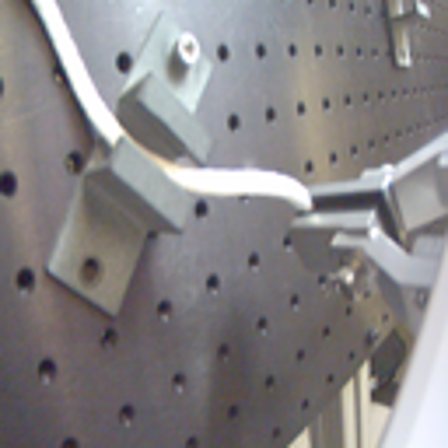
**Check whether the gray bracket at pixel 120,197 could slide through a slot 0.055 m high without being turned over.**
yes

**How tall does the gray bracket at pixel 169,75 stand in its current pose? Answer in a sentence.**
The gray bracket at pixel 169,75 rises 0.029 m from the table.

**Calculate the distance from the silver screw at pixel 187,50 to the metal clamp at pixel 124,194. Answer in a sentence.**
Going straight from the silver screw at pixel 187,50 to the metal clamp at pixel 124,194 covers 0.060 m.

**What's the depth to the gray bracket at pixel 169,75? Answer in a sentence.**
The z-distance from the camera to the gray bracket at pixel 169,75 is 0.143 m.

